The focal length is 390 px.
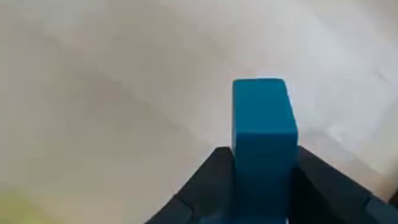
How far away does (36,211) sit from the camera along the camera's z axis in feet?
0.716

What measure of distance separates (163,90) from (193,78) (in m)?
0.018

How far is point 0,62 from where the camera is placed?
198mm

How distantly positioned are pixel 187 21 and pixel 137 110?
2.19 inches

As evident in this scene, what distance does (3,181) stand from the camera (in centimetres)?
21.2

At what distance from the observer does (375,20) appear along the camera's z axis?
0.738 feet

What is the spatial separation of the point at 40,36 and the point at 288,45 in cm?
13.3

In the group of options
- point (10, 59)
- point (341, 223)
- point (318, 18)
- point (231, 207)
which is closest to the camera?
point (341, 223)

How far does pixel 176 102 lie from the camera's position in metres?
0.217

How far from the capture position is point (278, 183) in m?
0.094

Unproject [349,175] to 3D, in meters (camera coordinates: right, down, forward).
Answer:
(0.097, 0.041, 0.246)

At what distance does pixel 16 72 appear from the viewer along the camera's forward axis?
20.0cm

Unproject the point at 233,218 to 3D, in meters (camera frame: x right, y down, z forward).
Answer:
(0.008, 0.025, 0.093)

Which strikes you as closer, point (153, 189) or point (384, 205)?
point (384, 205)

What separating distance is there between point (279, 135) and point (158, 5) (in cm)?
13.7

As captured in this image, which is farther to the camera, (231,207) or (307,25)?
(307,25)

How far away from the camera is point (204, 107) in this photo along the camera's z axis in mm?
220

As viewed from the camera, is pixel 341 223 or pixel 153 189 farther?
pixel 153 189

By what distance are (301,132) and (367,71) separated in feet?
0.181

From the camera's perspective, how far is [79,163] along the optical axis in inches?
8.51

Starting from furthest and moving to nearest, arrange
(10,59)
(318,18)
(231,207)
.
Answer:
(318,18) > (10,59) > (231,207)

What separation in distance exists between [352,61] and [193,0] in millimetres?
103

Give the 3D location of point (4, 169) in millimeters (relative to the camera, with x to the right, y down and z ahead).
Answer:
(-103, 30, 210)
